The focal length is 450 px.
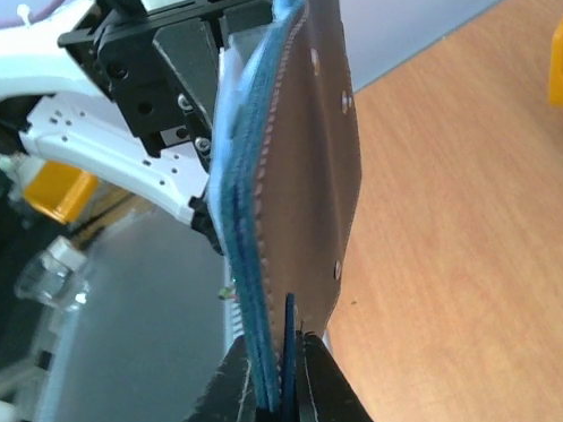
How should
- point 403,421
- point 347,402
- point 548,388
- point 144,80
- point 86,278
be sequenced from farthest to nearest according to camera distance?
1. point 86,278
2. point 403,421
3. point 548,388
4. point 144,80
5. point 347,402

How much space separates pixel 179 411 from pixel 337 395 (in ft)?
1.722

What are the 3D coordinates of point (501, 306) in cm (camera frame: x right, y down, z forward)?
(19.0, 8.2, 38.8)

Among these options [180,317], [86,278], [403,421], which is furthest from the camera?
[86,278]

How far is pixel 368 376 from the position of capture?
0.423 m

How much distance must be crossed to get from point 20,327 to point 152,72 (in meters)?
3.156

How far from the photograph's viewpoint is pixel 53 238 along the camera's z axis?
326.9 cm

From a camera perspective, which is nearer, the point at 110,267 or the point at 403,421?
the point at 403,421

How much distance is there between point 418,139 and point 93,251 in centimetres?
66.7

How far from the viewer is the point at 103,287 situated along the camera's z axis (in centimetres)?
78.9

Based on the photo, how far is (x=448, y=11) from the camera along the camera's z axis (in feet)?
2.275

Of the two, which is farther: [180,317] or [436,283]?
[180,317]

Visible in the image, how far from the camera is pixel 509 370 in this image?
0.357 m

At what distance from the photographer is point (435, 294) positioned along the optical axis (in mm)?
430

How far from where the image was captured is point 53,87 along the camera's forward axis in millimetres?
353

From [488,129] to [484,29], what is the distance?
18.6cm

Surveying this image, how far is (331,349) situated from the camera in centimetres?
46.2

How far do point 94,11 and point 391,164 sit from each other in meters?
0.381

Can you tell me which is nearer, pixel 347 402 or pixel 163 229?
pixel 347 402

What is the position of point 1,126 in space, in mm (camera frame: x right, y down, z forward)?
(-277, -84, 431)

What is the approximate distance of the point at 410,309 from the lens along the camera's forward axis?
1.431ft

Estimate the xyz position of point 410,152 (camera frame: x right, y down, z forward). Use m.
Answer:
(0.159, -0.073, 0.551)

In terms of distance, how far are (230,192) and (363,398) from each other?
1.307 ft
